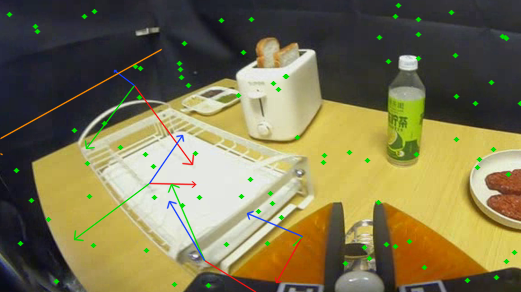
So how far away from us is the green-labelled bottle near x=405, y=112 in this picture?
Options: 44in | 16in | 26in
16in
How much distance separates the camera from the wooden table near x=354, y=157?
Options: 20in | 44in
20in
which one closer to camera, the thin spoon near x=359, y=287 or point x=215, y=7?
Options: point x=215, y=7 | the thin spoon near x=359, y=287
the thin spoon near x=359, y=287
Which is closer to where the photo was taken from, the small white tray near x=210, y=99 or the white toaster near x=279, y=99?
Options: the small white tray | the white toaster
the white toaster
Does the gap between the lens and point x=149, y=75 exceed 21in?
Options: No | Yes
Yes
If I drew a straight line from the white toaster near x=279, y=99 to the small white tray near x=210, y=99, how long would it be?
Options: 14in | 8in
14in
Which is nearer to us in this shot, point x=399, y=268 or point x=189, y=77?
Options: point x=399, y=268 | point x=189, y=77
point x=399, y=268
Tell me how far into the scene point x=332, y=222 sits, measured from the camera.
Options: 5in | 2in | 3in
5in
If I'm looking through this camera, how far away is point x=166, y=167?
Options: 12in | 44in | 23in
23in
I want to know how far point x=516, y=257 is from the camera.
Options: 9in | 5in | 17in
9in
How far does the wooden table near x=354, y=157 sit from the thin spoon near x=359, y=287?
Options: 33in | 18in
18in
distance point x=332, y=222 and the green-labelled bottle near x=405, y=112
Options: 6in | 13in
13in
